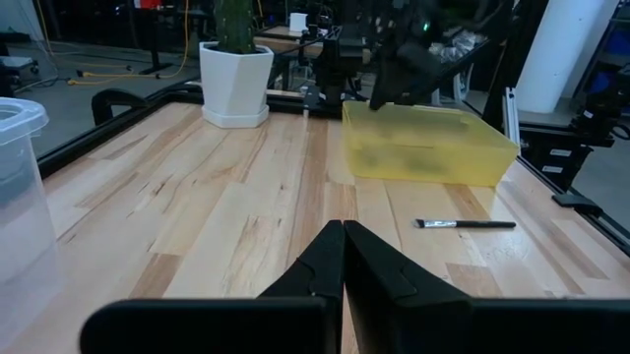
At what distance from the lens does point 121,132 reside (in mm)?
552

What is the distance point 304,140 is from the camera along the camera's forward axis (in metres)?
0.59

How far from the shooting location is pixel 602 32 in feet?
11.23

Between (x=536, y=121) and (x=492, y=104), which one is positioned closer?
(x=492, y=104)

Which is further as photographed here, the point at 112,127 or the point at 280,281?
the point at 112,127

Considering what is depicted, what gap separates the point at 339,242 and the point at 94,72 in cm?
474.7

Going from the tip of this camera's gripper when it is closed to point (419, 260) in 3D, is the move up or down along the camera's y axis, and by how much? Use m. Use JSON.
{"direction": "down", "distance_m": 0.066}

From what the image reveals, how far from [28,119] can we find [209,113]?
0.43 metres

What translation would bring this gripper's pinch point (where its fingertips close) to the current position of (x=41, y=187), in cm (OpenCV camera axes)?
(-21.2, -1.4, 12.2)

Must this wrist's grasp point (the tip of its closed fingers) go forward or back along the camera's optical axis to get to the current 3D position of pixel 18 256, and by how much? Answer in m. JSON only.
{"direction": "forward", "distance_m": 0.113}

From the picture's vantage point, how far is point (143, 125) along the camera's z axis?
588 mm

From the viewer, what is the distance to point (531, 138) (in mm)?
712

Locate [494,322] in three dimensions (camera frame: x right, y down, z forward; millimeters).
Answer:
(20, 16, 35)

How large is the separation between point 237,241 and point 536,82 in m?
4.16

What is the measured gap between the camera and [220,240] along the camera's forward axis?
337mm

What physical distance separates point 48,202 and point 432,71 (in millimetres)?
490

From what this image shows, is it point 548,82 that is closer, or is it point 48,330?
point 48,330

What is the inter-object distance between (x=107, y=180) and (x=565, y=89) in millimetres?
4762

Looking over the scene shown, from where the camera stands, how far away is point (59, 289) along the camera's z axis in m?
0.27

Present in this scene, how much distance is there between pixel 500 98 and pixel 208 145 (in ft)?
1.97

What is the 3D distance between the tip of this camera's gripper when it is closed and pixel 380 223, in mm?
290

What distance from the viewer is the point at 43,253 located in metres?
0.24

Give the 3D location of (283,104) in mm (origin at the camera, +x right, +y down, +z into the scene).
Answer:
(-75, -171, 721)

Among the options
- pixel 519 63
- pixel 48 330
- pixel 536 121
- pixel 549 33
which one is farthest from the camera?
pixel 549 33

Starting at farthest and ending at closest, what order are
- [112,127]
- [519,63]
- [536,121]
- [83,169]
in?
[536,121]
[519,63]
[112,127]
[83,169]

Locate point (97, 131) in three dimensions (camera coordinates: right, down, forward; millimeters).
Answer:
(-354, -79, 510)

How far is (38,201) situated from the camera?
0.761 ft
